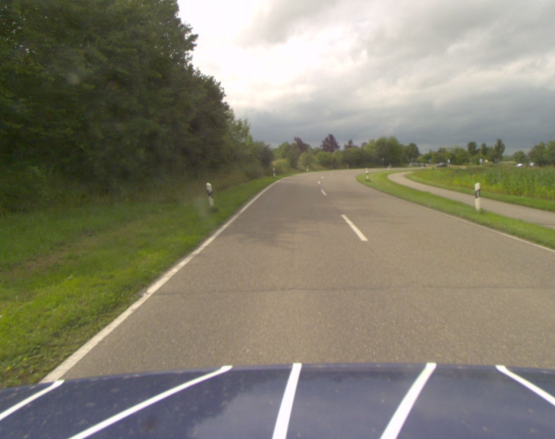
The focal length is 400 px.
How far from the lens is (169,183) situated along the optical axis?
19600 millimetres

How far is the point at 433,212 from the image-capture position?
13865mm

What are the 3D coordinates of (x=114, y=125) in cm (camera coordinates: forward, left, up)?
(1556, 637, 374)

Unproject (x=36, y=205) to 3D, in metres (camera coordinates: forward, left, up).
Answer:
(12.97, 7.54, 0.52)

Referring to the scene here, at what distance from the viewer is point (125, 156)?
50.4 ft

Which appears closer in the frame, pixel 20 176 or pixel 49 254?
pixel 49 254

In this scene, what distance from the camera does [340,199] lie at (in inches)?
737

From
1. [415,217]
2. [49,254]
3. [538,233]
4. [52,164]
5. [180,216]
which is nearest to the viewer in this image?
[49,254]

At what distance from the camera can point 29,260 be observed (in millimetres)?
7274

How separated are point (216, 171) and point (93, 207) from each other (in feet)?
58.2

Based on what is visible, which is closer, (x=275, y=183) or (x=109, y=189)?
(x=109, y=189)

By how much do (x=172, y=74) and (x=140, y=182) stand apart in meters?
5.29

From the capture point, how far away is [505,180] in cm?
2573

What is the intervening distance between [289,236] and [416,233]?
3.13m

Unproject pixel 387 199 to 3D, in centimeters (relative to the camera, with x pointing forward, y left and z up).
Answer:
(1950, -554, 105)

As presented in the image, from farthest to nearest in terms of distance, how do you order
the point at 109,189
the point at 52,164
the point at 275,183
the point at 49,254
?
the point at 275,183 → the point at 109,189 → the point at 52,164 → the point at 49,254

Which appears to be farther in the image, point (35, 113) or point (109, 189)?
point (109, 189)

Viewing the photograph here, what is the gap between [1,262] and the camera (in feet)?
22.7

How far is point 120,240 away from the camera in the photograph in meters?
9.45

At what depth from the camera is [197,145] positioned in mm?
23790

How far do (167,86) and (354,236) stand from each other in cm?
1372

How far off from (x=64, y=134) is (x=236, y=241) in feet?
30.4

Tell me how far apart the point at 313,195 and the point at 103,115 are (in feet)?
34.2
